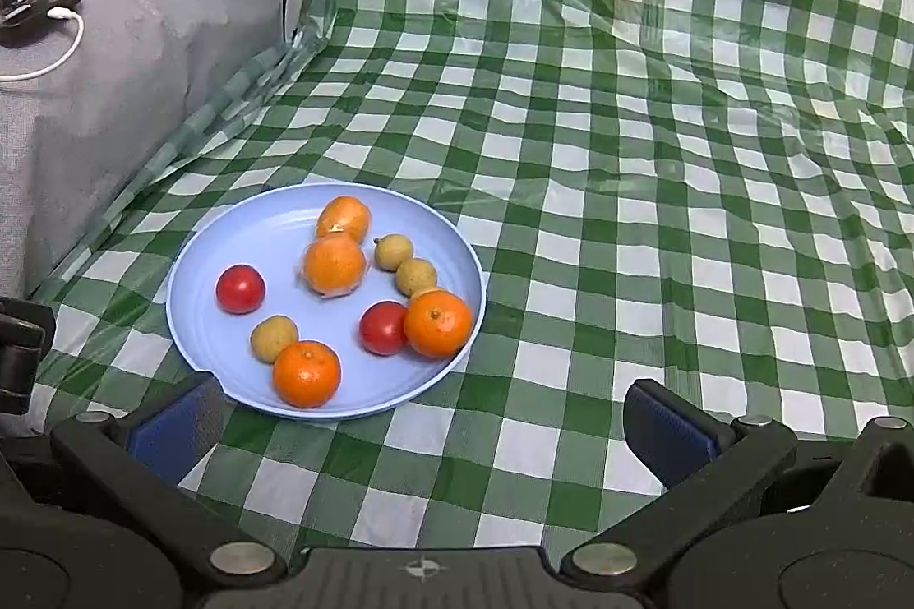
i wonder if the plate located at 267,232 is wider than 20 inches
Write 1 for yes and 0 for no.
0
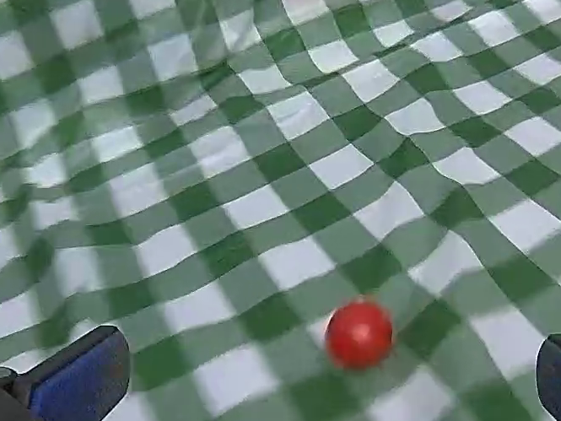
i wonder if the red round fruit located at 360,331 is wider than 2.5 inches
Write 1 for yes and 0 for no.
0
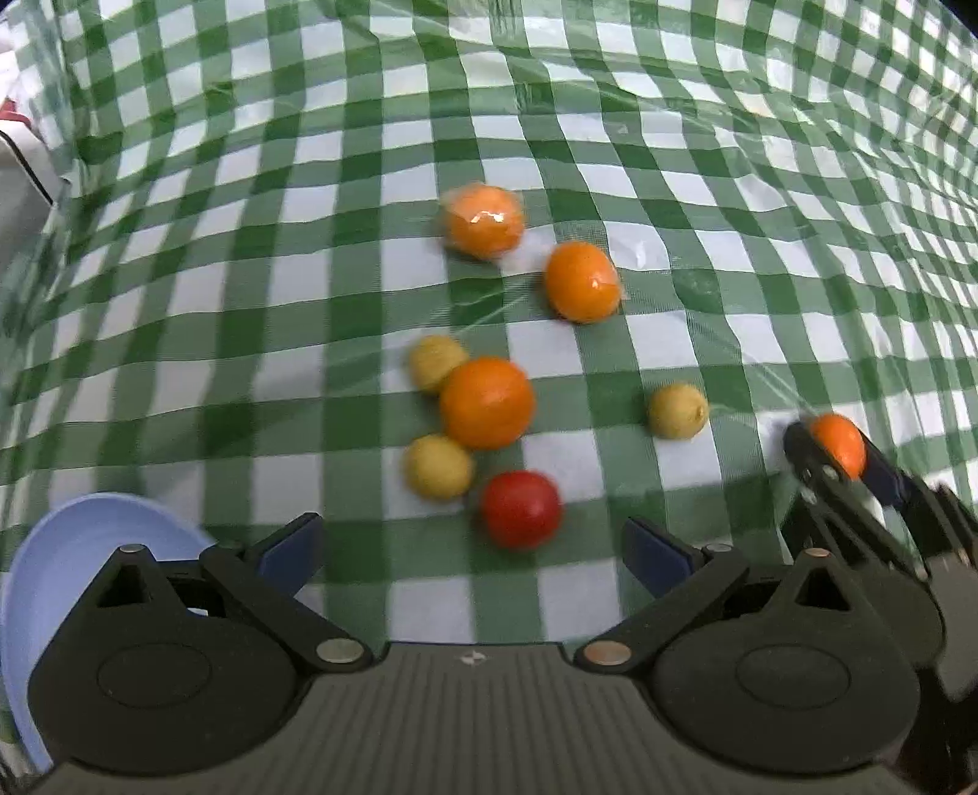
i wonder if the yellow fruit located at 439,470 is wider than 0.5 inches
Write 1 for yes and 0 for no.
1
